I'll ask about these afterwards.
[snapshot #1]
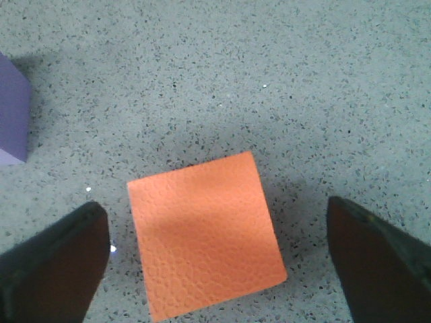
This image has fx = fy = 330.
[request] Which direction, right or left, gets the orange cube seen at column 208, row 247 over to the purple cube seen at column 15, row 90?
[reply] left
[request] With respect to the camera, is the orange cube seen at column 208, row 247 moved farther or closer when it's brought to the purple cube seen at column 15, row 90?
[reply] farther
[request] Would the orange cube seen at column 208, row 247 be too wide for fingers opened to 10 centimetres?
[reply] no
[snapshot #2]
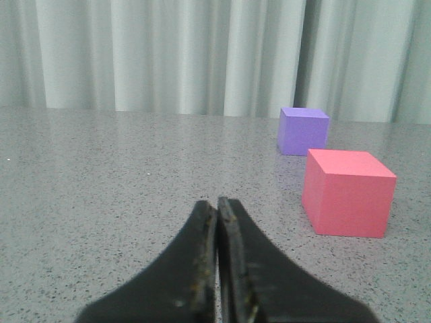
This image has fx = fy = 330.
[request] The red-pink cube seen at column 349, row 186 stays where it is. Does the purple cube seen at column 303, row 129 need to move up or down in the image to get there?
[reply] down
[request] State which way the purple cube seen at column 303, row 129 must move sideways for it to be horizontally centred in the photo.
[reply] left
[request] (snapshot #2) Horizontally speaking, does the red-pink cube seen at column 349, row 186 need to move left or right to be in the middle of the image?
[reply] left
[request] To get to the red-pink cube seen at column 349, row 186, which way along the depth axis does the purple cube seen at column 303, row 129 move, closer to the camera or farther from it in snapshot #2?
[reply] closer
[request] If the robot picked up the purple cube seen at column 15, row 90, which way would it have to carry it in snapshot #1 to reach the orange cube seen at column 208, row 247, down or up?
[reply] down
